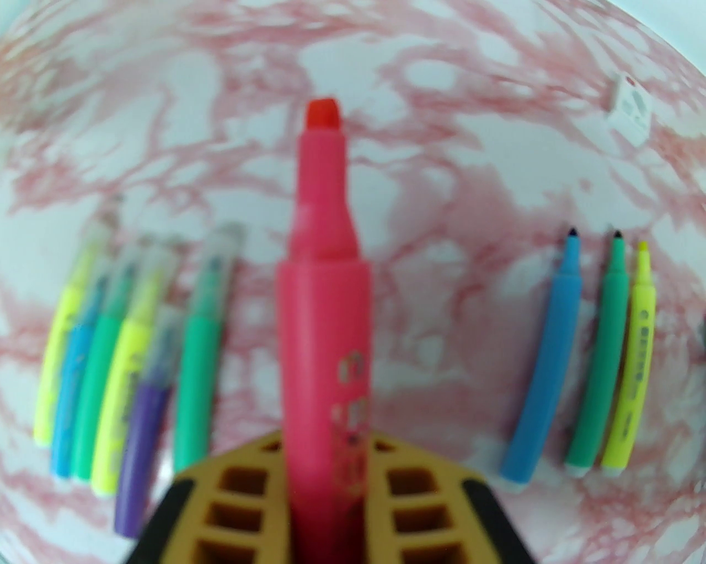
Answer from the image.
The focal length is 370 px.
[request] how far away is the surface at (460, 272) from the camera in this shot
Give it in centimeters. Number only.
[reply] 15.0
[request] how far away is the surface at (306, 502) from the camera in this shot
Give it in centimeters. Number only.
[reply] 5.2
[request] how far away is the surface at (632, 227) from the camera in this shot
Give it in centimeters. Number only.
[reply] 14.8
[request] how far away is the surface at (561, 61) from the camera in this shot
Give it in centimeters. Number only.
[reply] 17.6
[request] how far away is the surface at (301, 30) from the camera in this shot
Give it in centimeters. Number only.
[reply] 18.9
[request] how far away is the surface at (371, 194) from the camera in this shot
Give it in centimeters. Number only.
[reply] 16.1
